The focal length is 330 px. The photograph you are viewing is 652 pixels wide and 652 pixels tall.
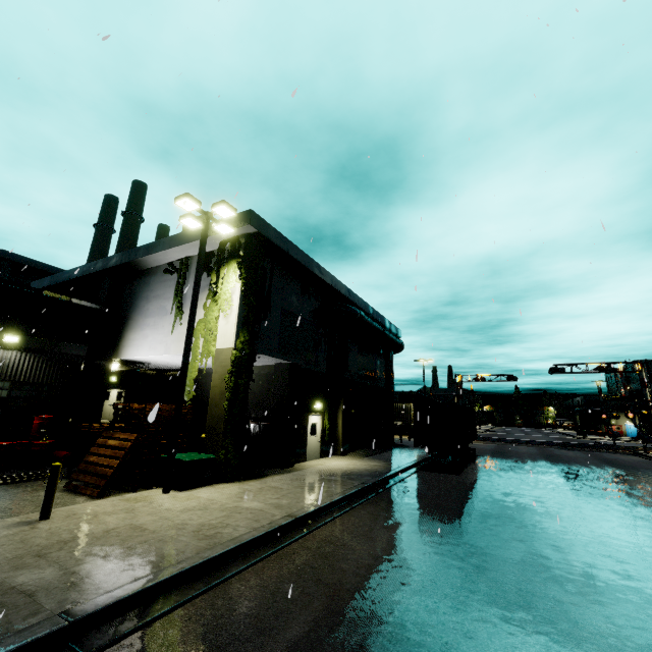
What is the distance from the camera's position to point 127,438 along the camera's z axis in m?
10.9

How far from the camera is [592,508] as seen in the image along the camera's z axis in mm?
11312

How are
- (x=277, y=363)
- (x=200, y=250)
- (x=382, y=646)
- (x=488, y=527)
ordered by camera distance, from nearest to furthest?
(x=382, y=646), (x=488, y=527), (x=200, y=250), (x=277, y=363)

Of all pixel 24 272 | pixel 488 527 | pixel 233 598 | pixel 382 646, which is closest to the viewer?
pixel 382 646

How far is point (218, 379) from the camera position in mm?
12758

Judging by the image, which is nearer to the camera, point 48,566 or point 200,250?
point 48,566

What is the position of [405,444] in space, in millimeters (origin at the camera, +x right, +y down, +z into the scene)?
(7325, 10871, 29859)

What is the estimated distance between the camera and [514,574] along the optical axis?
6328 millimetres

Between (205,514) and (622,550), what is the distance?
398 inches

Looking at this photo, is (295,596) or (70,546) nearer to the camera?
(295,596)

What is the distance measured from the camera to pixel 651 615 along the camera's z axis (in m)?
5.12

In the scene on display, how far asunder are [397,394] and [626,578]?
7249cm

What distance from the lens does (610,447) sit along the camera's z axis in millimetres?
35094

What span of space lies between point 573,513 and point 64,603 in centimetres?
1333

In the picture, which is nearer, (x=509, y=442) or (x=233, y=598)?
(x=233, y=598)

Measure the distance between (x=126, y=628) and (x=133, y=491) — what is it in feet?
24.3

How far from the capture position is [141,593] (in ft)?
15.6

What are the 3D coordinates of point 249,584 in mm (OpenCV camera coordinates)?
(-1316, 4419, 5578)

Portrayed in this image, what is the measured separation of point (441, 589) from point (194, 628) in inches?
158

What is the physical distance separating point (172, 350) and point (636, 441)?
72.1 m

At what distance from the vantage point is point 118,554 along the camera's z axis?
589cm

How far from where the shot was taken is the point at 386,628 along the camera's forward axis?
15.0 feet

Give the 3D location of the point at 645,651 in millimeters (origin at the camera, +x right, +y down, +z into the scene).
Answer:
(4225, 4306, 4312)
